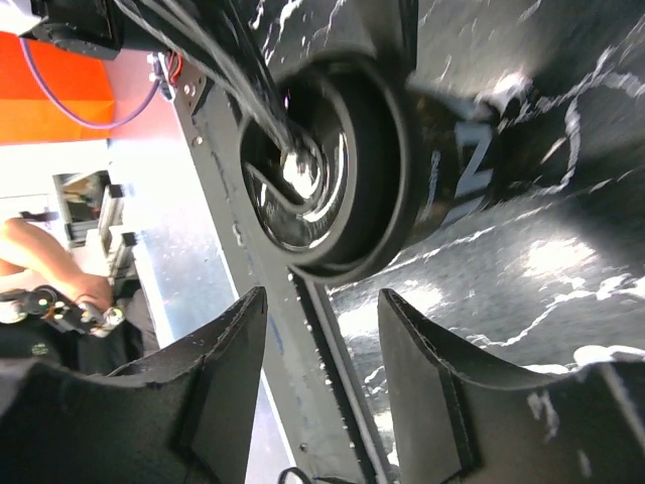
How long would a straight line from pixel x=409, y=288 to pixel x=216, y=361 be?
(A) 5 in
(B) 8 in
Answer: (B)
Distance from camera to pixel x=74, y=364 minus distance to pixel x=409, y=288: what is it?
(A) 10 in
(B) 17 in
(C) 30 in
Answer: (C)
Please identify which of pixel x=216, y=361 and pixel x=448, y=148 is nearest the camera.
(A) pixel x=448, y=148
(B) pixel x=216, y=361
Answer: (B)
